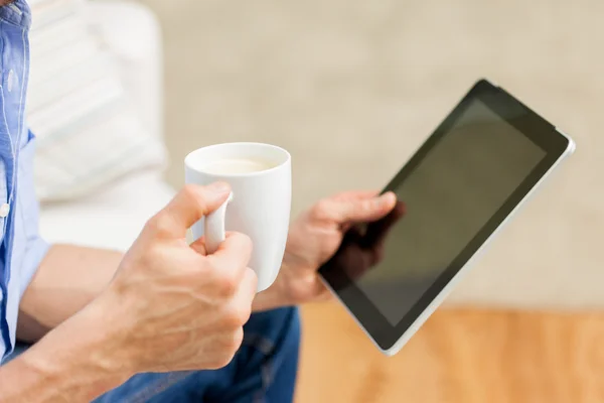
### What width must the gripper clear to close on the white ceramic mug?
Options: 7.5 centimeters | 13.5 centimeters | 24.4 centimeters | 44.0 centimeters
7.5 centimeters

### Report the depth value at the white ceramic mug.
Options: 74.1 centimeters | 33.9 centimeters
74.1 centimeters

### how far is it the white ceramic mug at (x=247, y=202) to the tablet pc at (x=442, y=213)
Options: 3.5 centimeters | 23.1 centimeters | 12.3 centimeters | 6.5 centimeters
23.1 centimeters

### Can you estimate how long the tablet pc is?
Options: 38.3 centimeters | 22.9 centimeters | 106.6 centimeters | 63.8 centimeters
22.9 centimeters

